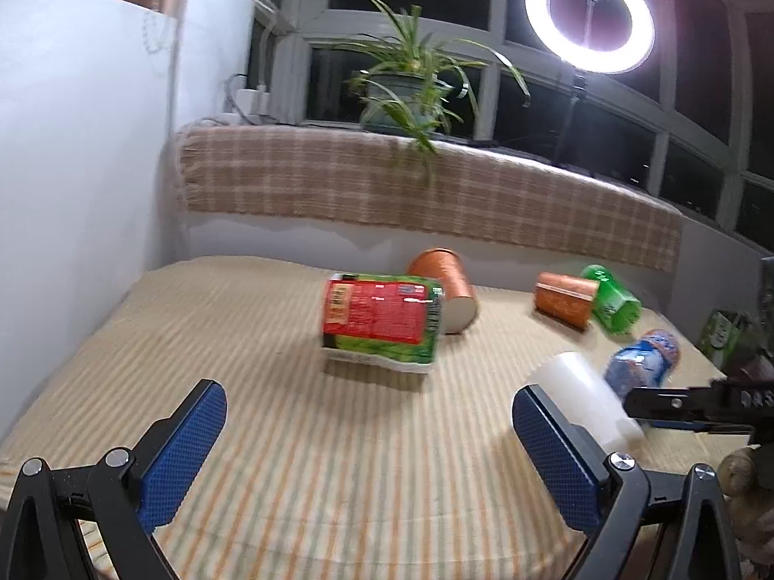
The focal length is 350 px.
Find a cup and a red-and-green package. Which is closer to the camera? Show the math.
Cup: pixel (585, 399), depth ≈ 19.4 cm
Red-and-green package: pixel (382, 322), depth ≈ 27.2 cm
Compare the depths: 19.4 < 27.2
Closer to the camera: cup
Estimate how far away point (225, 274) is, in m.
0.45
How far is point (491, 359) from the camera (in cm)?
34.3
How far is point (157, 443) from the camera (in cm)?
6.9
